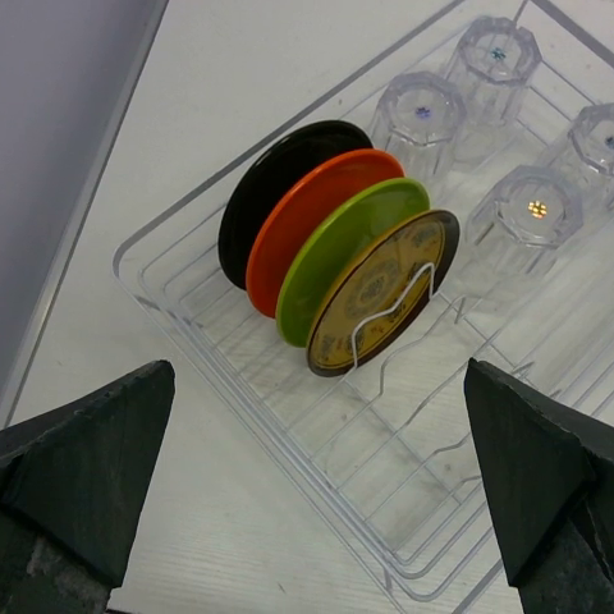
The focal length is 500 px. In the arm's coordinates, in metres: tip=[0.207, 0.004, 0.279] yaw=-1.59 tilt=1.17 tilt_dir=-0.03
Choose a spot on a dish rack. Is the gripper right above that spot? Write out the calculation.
Dish rack: pixel (372, 441)
Where the gripper would land: (315, 449)
Offset right in the picture ~ 0.047 m
Offset up in the picture ~ 0.006 m
Picture right, in the arm's axes = (cos(yaw), sin(yaw)) = (cos(-1.59), sin(-1.59)) = (-0.019, -1.000)
Picture up, in the arm's axes = (-sin(yaw), cos(yaw)) = (1.000, -0.019)
Move = offset right * picture right + offset up * picture up = 0.047 * (-0.019, -1.000) + 0.006 * (1.000, -0.019) = (0.005, -0.047) m
New position = tip + move = (0.207, 0.004) + (0.005, -0.047) = (0.212, -0.043) m
Length of the move = sqrt(0.005**2 + (-0.047)**2) = 0.047 m
Lined up (within 0.02 m)? 0.047 >= 0.02, so no
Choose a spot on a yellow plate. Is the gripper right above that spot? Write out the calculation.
Yellow plate: pixel (375, 280)
Where the gripper would land: (315, 449)
Offset right in the picture ~ 0.039 m
Offset up in the picture ~ 0.104 m
Picture right, in the arm's axes = (cos(yaw), sin(yaw)) = (cos(-1.59), sin(-1.59)) = (-0.019, -1.000)
Picture up, in the arm's axes = (-sin(yaw), cos(yaw)) = (1.000, -0.019)
Move = offset right * picture right + offset up * picture up = 0.039 * (-0.019, -1.000) + 0.104 * (1.000, -0.019) = (0.103, -0.041) m
New position = tip + move = (0.207, 0.004) + (0.103, -0.041) = (0.310, -0.037) m
Length of the move = sqrt(0.103**2 + (-0.041)**2) = 0.111 m
Lined up (within 0.02 m)? 0.111 >= 0.02, so no
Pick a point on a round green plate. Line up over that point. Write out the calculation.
Round green plate: pixel (383, 205)
Where the gripper would land: (315, 449)
Offset right in the picture ~ 0.043 m
Offset up in the picture ~ 0.151 m
Picture right, in the arm's axes = (cos(yaw), sin(yaw)) = (cos(-1.59), sin(-1.59)) = (-0.019, -1.000)
Picture up, in the arm's axes = (-sin(yaw), cos(yaw)) = (1.000, -0.019)
Move = offset right * picture right + offset up * picture up = 0.043 * (-0.019, -1.000) + 0.151 * (1.000, -0.019) = (0.150, -0.046) m
New position = tip + move = (0.207, 0.004) + (0.150, -0.046) = (0.357, -0.042) m
Length of the move = sqrt(0.150**2 + (-0.046)**2) = 0.157 m
Already lined up (within 0.02 m)? 0.157 >= 0.02, so no
